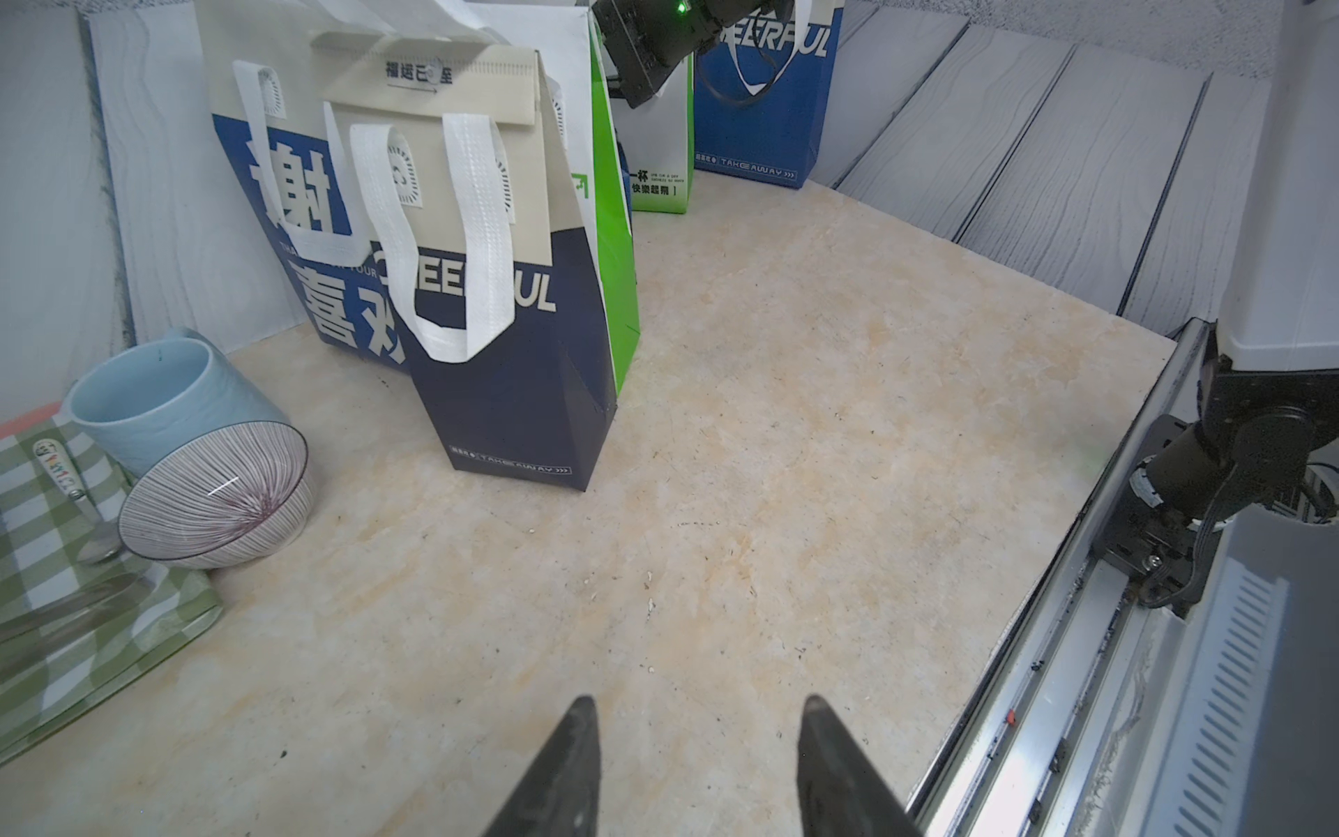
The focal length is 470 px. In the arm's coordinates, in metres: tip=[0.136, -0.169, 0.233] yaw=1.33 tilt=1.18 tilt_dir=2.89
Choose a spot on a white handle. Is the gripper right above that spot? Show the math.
White handle: pixel (467, 129)
Where the gripper would land: (672, 810)
Offset right in the picture ≈ -0.103 m
Offset up in the picture ≈ 0.221 m
Picture right, in the arm's axes = (cos(yaw), sin(yaw)) = (cos(1.33), sin(1.33)) = (0.238, 0.971)
Picture up, in the arm's axes = (-sin(yaw), cos(yaw)) = (-0.971, 0.238)
Move = offset right · picture right + offset up · picture up = -0.103 · (0.238, 0.971) + 0.221 · (-0.971, 0.238) = (-0.239, -0.047) m
Target = tip + move = (0.136, -0.169) + (-0.239, -0.047) = (-0.103, -0.216) m
Distance to move = √((-0.239)² + (-0.047)²) = 0.244 m
Lined up (within 0.02 m)? 0.244 ≥ 0.02, so no
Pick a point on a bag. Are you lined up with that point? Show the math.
Bag: pixel (429, 196)
Where the gripper would land: (672, 810)
Offset right in the picture ≈ -0.136 m
Offset up in the picture ≈ 0.229 m
Picture right, in the arm's axes = (cos(yaw), sin(yaw)) = (cos(1.33), sin(1.33)) = (0.238, 0.971)
Picture up, in the arm's axes = (-sin(yaw), cos(yaw)) = (-0.971, 0.238)
Move = offset right · picture right + offset up · picture up = -0.136 · (0.238, 0.971) + 0.229 · (-0.971, 0.238) = (-0.255, -0.078) m
Target = tip + move = (0.136, -0.169) + (-0.255, -0.078) = (-0.119, -0.247) m
Distance to move = √((-0.255)² + (-0.078)²) = 0.267 m
Lined up (within 0.02 m)? 0.267 ≥ 0.02, so no
